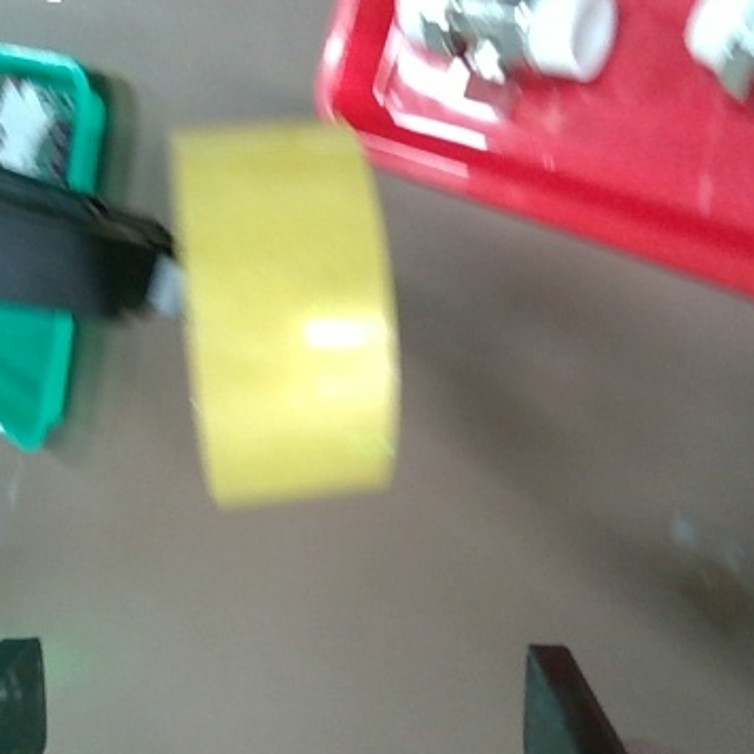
(1) how far is the red tray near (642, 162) off the gripper line vertically in the hand cam
Report lengths in inches. Use signs: + is up.
Solution: 5.1
(2) Left or right of the gripper: the red tray?
Solution: right
(3) What's the approach-axis offset to the red tray from the fingertips in inches?
Solution: 9.2
